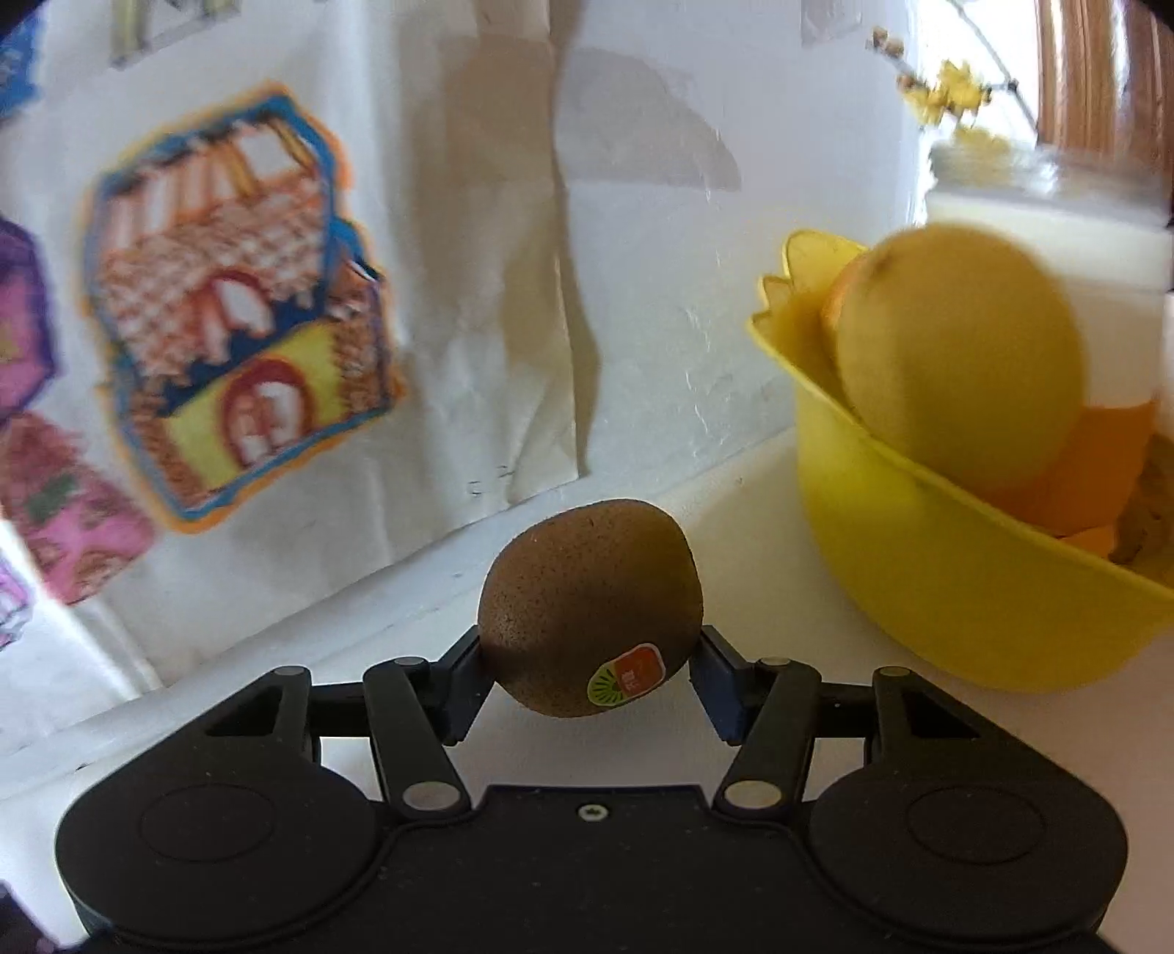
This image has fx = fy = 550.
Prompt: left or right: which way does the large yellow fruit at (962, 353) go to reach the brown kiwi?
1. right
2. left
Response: 2.

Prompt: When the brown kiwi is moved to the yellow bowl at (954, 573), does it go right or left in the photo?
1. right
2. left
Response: 1.

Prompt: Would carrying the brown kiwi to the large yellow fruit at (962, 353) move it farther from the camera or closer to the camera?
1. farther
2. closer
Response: 2.

